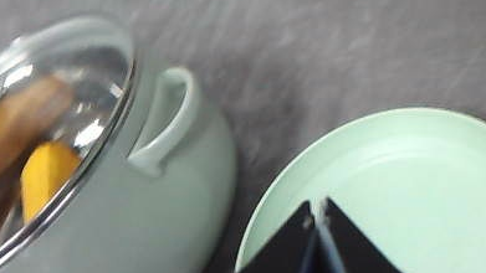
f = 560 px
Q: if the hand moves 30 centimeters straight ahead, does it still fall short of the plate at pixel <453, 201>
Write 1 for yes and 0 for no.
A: 0
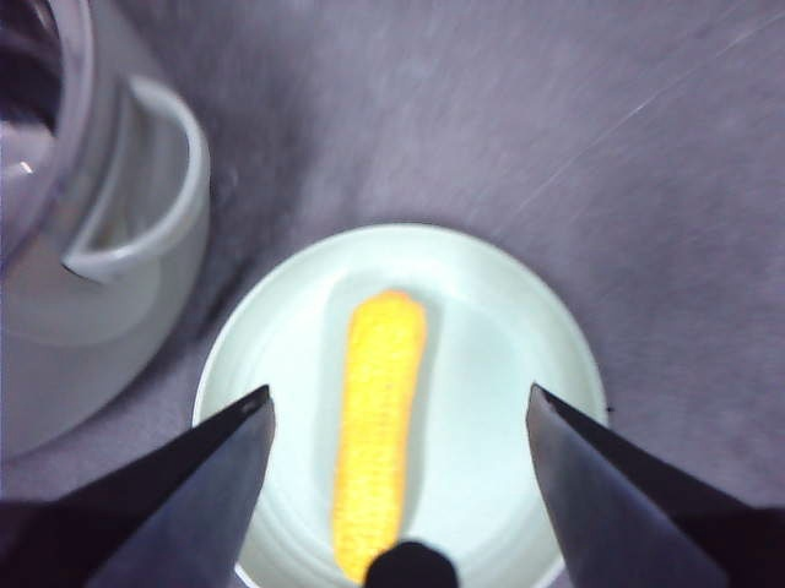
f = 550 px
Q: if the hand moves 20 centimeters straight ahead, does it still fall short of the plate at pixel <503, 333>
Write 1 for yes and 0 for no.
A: 0
